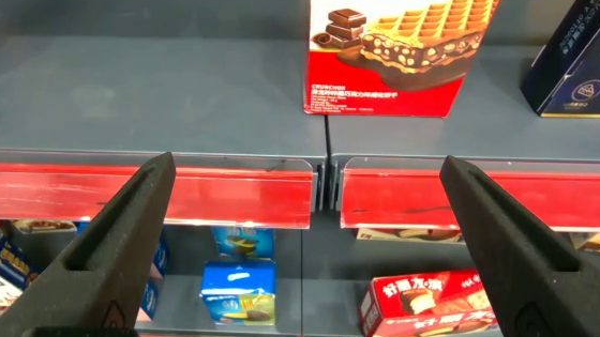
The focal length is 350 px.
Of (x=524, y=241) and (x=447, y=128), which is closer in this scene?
(x=524, y=241)

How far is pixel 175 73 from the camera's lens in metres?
0.274

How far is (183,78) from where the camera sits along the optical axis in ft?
0.886

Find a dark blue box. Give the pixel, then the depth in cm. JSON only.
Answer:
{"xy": [587, 48], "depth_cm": 21.1}

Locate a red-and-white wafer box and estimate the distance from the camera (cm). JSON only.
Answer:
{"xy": [400, 48], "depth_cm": 20.6}

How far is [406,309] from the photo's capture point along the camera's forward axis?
1.491ft

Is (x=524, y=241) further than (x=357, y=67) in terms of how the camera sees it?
No

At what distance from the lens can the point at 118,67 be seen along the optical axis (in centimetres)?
27.8

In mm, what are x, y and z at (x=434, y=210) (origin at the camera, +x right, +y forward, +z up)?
(85, 225, -27)

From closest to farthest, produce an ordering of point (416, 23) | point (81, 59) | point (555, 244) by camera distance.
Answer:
1. point (555, 244)
2. point (416, 23)
3. point (81, 59)

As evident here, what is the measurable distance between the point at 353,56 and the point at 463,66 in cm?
6.7

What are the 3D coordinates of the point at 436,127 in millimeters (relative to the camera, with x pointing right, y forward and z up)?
(92, 239, 27)

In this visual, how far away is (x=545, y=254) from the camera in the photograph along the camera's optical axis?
8.4 centimetres

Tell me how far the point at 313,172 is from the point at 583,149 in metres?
0.173

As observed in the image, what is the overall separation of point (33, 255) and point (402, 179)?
2.132ft

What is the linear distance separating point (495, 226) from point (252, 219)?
0.160m

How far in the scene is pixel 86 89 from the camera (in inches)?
10.27

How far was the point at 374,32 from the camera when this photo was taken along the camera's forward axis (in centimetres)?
19.9

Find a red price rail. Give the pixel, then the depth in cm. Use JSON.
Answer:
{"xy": [223, 193], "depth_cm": 21.9}

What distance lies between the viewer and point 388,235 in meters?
0.623
